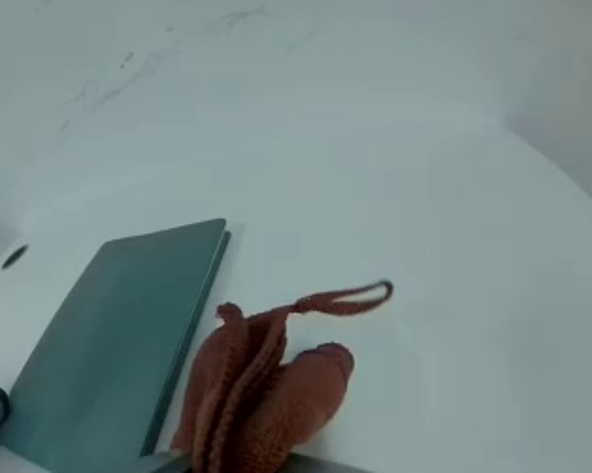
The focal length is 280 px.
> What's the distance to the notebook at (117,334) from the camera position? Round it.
About 16 cm
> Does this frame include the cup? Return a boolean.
False
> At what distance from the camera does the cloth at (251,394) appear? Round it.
About 8 cm
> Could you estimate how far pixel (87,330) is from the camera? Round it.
About 17 cm
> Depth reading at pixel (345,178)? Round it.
About 28 cm
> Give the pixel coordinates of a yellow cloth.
This image doesn't seem to have a yellow cloth in it.
